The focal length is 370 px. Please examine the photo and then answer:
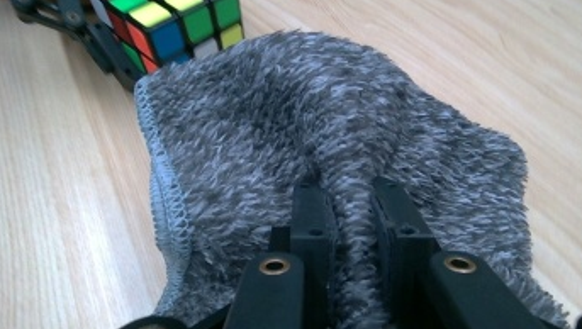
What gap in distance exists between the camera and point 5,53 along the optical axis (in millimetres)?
261

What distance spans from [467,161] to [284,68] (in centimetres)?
6.5

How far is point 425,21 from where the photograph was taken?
0.275 metres

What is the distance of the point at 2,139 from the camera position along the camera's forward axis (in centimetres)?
21.3

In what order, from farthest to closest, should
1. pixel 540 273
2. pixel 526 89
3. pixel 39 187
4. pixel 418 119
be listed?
pixel 526 89
pixel 39 187
pixel 540 273
pixel 418 119

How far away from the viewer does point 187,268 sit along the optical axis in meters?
0.093

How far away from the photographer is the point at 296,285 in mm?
62

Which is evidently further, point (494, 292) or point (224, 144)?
point (224, 144)

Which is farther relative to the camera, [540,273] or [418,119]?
[540,273]

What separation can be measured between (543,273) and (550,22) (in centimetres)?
21.1

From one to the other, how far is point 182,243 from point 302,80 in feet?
0.189

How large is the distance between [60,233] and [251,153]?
4.79 inches

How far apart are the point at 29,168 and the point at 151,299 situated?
0.105 metres

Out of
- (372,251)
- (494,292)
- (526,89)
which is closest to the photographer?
(494,292)

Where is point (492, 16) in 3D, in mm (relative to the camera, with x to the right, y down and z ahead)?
(155, -114, 277)

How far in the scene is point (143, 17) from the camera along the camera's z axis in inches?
7.21

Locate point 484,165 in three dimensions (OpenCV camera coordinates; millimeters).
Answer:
(61, 0, 112)

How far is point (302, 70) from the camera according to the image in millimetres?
115

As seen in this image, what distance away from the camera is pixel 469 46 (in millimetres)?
255

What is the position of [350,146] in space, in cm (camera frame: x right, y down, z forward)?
(1.6, -0.5, 9.5)

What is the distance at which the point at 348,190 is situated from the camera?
0.299ft

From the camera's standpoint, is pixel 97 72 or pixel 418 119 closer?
pixel 418 119

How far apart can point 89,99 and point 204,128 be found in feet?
0.491
